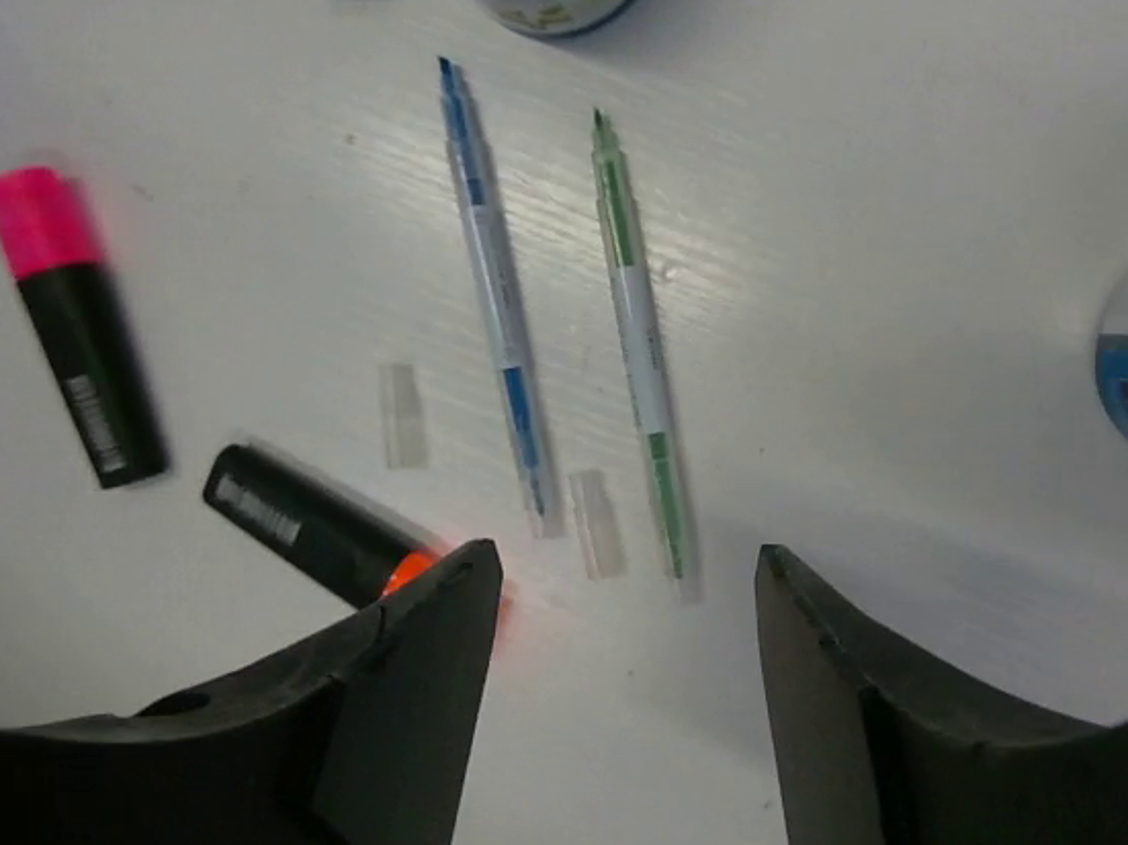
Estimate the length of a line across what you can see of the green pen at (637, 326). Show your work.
Real size: about 14.6 cm
Edge pixels: (600, 112), (686, 598)
Size in the image = sqrt((686 - 600)^2 + (598 - 112)^2) = 494 px
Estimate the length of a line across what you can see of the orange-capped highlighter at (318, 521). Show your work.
Real size: about 2.5 cm
Edge pixels: (294, 565), (334, 495)
Size in the image = sqrt((334 - 294)^2 + (565 - 495)^2) = 81 px
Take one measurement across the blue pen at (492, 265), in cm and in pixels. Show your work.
Real size: about 14.4 cm
Edge pixels: (450, 63), (550, 535)
Size in the image = sqrt((550 - 450)^2 + (535 - 63)^2) = 482 px
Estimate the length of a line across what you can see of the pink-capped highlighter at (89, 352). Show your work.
Real size: about 10.4 cm
Edge pixels: (20, 171), (139, 480)
Size in the image = sqrt((139 - 20)^2 + (480 - 171)^2) = 331 px
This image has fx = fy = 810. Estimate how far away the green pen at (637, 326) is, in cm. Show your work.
Depth = focal length * real size / size in the image = 810 * 14.6 / 494 = 23.9 cm
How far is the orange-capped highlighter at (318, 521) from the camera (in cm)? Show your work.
Depth = focal length * real size / size in the image = 810 * 2.5 / 81 = 25.0 cm
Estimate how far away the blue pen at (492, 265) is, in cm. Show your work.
Depth = focal length * real size / size in the image = 810 * 14.4 / 482 = 24.2 cm
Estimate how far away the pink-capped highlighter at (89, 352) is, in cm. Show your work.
Depth = focal length * real size / size in the image = 810 * 10.4 / 331 = 25.5 cm
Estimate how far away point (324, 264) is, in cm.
25.4
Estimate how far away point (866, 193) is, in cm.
22.1
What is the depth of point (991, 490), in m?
0.23
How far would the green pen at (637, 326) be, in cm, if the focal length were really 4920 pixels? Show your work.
Depth = focal length * real size / size in the image = 4920 * 14.6 / 494 = 145.4 cm
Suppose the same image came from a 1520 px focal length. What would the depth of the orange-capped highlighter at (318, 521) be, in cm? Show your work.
Depth = focal length * real size / size in the image = 1520 * 2.5 / 81 = 46.9 cm
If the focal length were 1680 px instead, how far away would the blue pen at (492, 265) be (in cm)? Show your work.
Depth = focal length * real size / size in the image = 1680 * 14.4 / 482 = 50.2 cm
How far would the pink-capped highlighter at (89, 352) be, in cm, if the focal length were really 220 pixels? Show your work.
Depth = focal length * real size / size in the image = 220 * 10.4 / 331 = 6.9 cm
